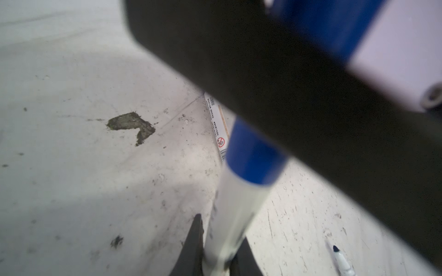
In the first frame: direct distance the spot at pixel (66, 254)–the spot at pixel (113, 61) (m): 0.134
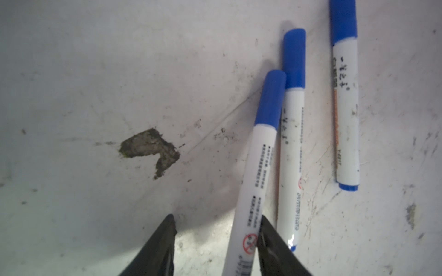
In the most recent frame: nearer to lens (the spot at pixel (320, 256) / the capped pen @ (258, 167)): capped pen @ (258, 167)
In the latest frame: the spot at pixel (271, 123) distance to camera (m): 0.088
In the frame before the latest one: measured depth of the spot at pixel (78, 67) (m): 0.124
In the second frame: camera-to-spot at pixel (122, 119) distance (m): 0.087
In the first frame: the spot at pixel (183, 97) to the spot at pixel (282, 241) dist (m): 0.157
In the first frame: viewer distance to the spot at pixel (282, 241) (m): 0.138
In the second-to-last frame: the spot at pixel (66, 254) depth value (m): 0.079
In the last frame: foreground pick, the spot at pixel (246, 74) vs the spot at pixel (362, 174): spot at pixel (246, 74)
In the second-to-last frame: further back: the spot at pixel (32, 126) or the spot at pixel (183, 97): spot at pixel (183, 97)
